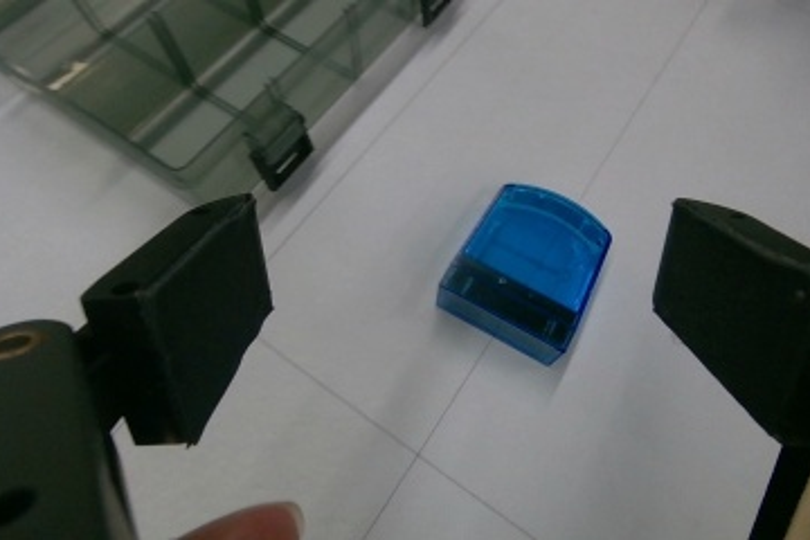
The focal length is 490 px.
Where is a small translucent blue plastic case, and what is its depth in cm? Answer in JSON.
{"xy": [518, 284], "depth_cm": 17.8}
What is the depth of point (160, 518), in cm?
16.2
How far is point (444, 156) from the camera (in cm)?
22.2
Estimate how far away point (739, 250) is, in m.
0.078
